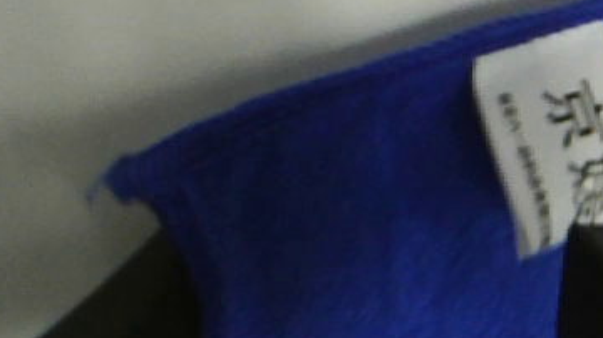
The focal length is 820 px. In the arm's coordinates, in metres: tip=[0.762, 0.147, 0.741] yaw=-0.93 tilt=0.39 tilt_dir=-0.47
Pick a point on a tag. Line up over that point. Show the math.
Tag: pixel (563, 136)
Where the gripper would land: (363, 270)
Offset right in the picture ≈ 0.030 m
Offset up in the picture ≈ 0.020 m
Picture right, in the arm's axes = (cos(yaw), sin(yaw)) = (cos(-0.93), sin(-0.93)) = (0.598, -0.802)
Picture up, in the arm's axes = (-sin(yaw), cos(yaw)) = (0.802, 0.598)
Move = offset right × picture right + offset up × picture up = 0.030 × (0.598, -0.802) + 0.020 × (0.802, 0.598) = (0.034, -0.012) m
New position = tip + move = (0.762, 0.147) + (0.034, -0.012) = (0.796, 0.135) m
Distance to move = √(0.034² + (-0.012)²) = 0.036 m
Lined up to begin with (within 0.02 m)? 0.036 ≥ 0.02, so no
